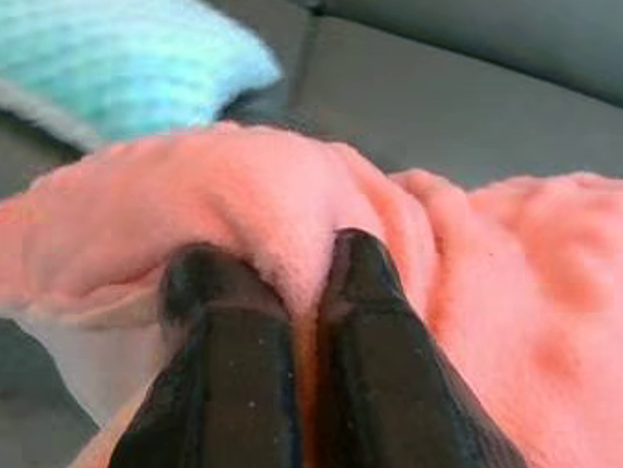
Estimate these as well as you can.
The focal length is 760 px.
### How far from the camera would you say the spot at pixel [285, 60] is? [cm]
85.2 centimetres

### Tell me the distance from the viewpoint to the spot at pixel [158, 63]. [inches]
23.5 inches

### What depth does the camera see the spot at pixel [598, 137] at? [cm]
92.2 centimetres

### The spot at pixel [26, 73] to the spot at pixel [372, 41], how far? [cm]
49.0 centimetres

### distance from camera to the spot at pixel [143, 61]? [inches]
23.3 inches

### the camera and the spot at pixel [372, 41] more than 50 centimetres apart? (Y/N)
Y

